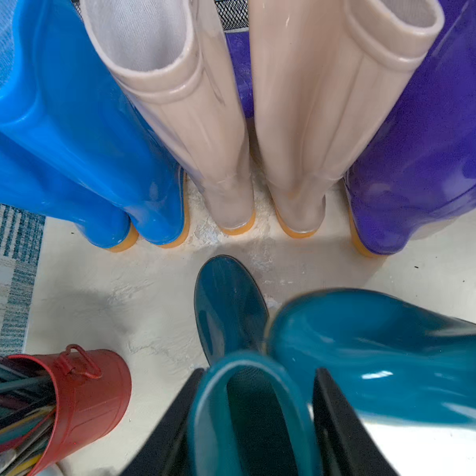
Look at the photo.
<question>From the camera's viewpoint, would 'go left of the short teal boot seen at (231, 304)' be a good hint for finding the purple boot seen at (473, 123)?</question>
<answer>no</answer>
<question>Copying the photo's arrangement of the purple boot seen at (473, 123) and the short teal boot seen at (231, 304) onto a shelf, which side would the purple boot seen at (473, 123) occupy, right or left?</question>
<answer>right</answer>
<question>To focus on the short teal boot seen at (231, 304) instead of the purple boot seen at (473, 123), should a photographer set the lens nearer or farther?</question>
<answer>farther</answer>
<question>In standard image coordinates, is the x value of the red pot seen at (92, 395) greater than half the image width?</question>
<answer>no</answer>
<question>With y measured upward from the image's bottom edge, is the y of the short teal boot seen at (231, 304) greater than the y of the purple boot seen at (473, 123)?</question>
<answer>no</answer>
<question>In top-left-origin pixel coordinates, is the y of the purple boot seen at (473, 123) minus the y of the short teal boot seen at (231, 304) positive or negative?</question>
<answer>negative</answer>
